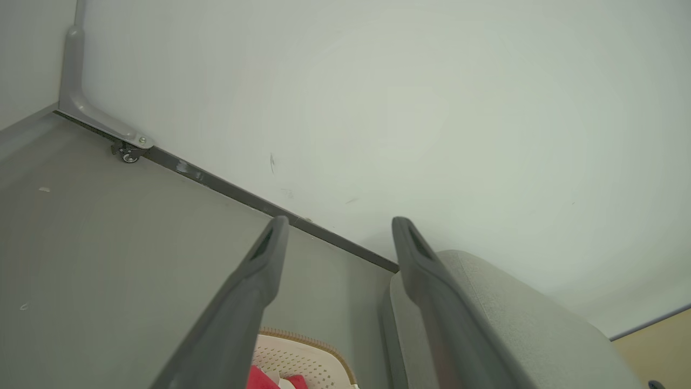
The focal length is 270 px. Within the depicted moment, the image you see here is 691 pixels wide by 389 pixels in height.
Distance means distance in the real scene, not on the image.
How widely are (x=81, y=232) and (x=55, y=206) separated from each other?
0.253 feet

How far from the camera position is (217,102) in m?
0.654

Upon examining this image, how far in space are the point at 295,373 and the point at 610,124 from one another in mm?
991

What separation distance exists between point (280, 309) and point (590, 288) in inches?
53.90

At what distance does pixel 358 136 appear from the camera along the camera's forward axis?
2.347 ft

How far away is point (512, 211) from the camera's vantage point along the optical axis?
868 millimetres

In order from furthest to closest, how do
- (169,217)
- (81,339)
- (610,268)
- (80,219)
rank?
1. (610,268)
2. (169,217)
3. (80,219)
4. (81,339)

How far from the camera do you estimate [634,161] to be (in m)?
0.747

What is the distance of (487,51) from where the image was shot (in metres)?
0.589

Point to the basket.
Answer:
(302,351)

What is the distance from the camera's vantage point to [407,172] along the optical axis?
784mm

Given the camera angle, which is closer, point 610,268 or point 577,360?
point 577,360

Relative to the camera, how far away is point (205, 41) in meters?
0.572

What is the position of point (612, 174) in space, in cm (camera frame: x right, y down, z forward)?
(82.5, -4.1, 77.6)

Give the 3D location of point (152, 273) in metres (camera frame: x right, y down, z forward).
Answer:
(-0.401, 0.180, 0.542)

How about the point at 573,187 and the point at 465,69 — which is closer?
the point at 465,69

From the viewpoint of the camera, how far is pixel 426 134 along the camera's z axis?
71.3cm

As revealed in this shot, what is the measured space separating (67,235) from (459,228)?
1.036 meters
